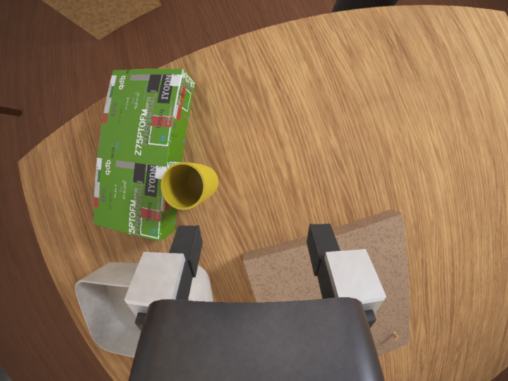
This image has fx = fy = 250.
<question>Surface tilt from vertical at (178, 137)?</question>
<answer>0 deg</answer>
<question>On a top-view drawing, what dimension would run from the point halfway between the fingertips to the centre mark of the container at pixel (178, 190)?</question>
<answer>6.7 cm</answer>
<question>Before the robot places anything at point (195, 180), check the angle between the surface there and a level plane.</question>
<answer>0 deg</answer>
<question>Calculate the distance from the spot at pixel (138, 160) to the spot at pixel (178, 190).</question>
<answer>5.1 cm</answer>
